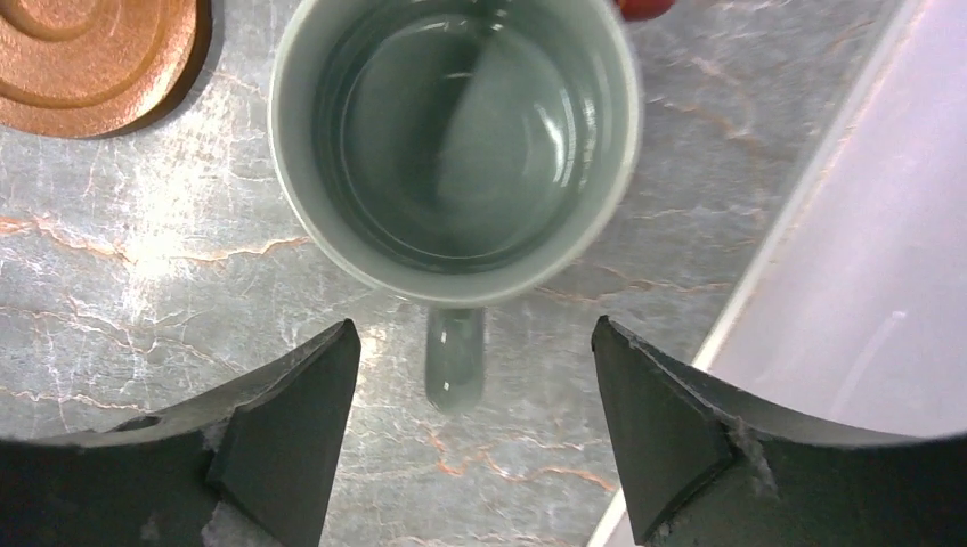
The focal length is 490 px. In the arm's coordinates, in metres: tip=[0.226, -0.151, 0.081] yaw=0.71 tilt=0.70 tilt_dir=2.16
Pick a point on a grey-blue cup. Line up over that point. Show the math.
Grey-blue cup: at (454, 105)
Where the gripper would land: (461, 279)
Offset right in the picture ≈ -0.002 m
Offset up in the picture ≈ 0.074 m
Picture right, in the arm's axes = (cos(yaw), sin(yaw)) = (cos(0.71), sin(0.71)) = (0.758, 0.652)
Picture up, in the arm's axes = (-sin(yaw), cos(yaw)) = (-0.652, 0.758)
Move = offset right · picture right + offset up · picture up = -0.002 · (0.758, 0.652) + 0.074 · (-0.652, 0.758) = (-0.050, 0.055) m
New position = tip + move = (0.226, -0.151) + (-0.050, 0.055) = (0.176, -0.096) m
Length of the move = √((-0.050)² + 0.055²) = 0.074 m
Lined up before the move (within 0.02 m)? 0.074 ≥ 0.02, so no
